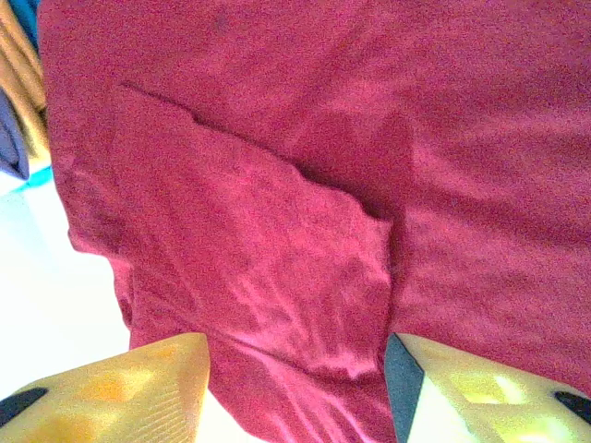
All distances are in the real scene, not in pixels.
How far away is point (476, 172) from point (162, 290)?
0.272 m

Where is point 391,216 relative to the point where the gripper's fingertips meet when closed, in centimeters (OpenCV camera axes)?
(4.0, -3.6, 6.0)

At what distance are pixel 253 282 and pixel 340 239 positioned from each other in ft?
0.262

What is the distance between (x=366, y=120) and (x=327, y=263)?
0.246 ft

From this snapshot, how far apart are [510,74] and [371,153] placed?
55 mm

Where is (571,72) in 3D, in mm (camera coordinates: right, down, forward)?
(79, -43, 103)

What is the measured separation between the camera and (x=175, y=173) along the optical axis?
0.241 meters

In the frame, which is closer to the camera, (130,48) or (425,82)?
(425,82)

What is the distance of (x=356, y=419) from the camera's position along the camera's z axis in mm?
210

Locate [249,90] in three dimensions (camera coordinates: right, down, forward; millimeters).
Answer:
(-22, -64, 178)

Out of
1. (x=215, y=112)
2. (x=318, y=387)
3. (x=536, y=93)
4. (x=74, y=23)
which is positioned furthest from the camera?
(x=74, y=23)

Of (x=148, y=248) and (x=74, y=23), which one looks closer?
(x=74, y=23)

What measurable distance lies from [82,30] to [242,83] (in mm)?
154

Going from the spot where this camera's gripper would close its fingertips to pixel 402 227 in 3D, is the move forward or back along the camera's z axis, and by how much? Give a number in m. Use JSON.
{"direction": "forward", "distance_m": 0.059}

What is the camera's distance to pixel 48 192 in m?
0.416

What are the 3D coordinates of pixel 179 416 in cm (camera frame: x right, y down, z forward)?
(-2.3, 4.0, 7.4)

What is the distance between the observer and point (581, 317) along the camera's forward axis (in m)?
0.123

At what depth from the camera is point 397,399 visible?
85mm

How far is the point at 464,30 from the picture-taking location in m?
0.115

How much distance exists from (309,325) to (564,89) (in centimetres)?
16.2

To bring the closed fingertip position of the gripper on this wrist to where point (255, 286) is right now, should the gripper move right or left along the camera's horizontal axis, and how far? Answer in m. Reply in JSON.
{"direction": "left", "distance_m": 0.026}

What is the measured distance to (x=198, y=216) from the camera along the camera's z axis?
243 millimetres

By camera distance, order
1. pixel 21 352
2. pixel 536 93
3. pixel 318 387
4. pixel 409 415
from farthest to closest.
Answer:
1. pixel 21 352
2. pixel 318 387
3. pixel 536 93
4. pixel 409 415

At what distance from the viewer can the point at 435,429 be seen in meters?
0.063

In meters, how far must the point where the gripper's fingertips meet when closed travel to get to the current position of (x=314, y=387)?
0.150

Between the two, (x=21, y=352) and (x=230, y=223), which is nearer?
(x=230, y=223)

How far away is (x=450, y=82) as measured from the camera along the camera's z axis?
0.122m
